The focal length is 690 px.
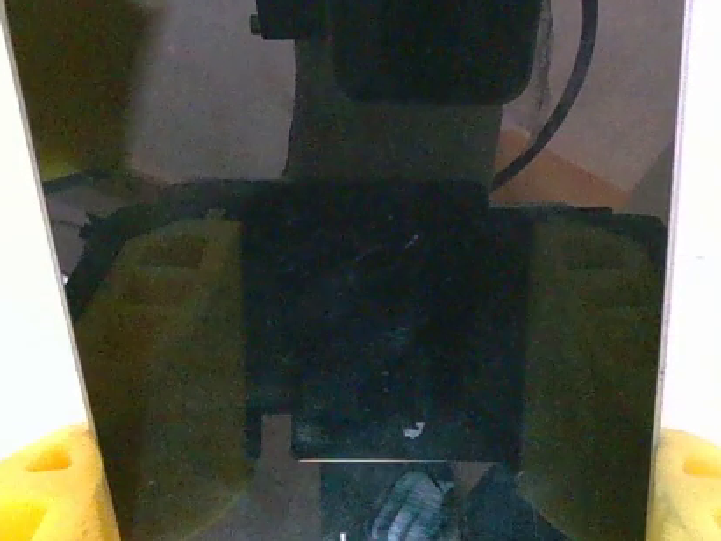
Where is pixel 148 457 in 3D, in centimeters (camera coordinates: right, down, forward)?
(-2.6, 2.2, 8.5)

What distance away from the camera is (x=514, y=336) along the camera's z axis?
0.080m

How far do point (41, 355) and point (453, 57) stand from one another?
160 millimetres

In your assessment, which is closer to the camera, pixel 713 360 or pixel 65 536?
pixel 65 536

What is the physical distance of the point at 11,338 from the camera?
0.620ft

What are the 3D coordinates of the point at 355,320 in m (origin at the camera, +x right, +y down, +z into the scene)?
(-0.001, 0.006, 0.081)

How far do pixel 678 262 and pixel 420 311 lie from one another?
0.349 feet

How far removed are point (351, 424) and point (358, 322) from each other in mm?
14

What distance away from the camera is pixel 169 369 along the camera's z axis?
3.28 inches

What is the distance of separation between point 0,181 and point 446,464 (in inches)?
5.83

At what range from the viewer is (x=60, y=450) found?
8.2 centimetres

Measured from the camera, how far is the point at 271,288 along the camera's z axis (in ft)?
0.261

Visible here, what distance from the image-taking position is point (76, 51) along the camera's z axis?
2.82 inches

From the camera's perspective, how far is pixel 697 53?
15.1cm

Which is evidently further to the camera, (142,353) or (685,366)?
(685,366)

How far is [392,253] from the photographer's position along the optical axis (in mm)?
77

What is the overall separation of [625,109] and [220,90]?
4.3 cm

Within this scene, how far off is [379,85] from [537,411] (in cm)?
4.3

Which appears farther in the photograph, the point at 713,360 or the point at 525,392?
the point at 713,360

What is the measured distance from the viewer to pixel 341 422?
0.279 ft

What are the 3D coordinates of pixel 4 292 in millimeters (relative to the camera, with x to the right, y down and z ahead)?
(-96, 6, 186)
